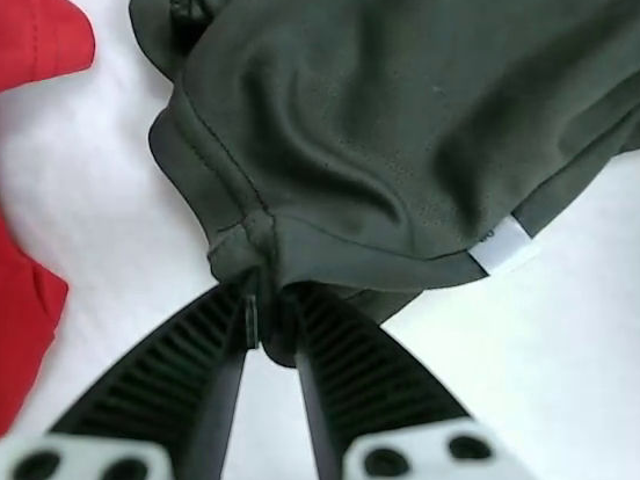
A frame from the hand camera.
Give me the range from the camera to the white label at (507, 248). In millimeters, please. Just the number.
164
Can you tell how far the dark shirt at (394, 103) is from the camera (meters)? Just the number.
0.154
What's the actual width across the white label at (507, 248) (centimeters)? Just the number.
1.7
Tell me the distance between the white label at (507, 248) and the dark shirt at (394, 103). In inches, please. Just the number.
2.3
